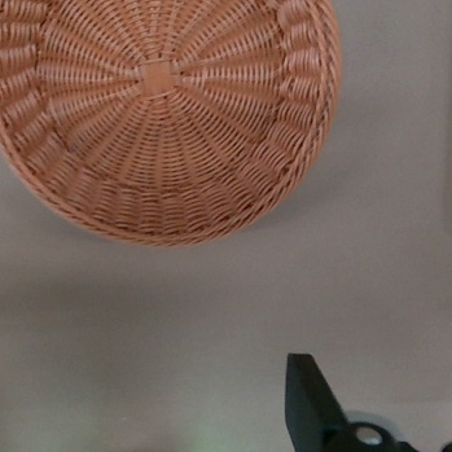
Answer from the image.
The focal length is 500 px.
Query: what's the forward distance to the basket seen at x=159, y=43 from the fingertips along the gripper's axis
Give it in cm. No need to be exact. Format: JSON
Result: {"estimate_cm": 30}
